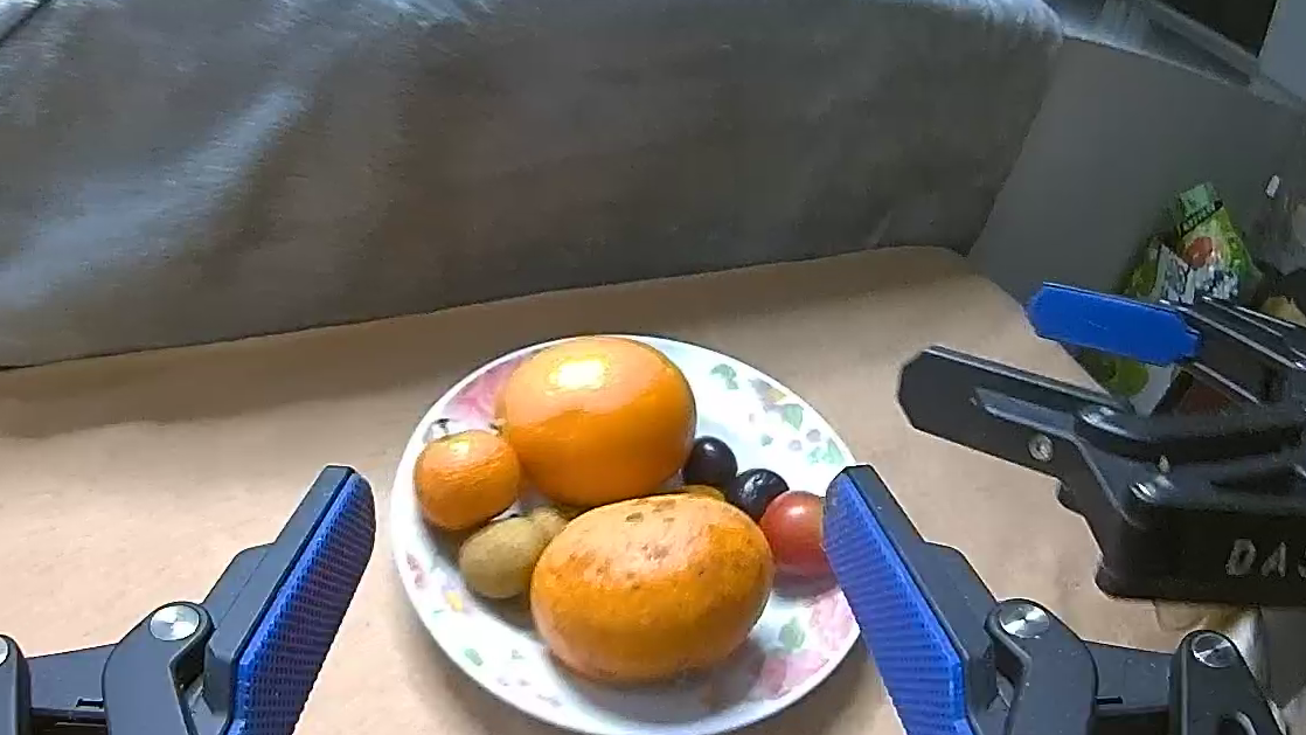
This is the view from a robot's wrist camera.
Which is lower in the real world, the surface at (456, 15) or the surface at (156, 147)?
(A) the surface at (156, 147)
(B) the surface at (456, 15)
(A)

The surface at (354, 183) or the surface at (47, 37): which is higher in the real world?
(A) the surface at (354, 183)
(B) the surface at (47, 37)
(B)

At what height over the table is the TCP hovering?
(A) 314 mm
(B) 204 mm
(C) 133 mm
(C)

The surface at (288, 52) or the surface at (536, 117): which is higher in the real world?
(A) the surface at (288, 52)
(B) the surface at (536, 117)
(A)

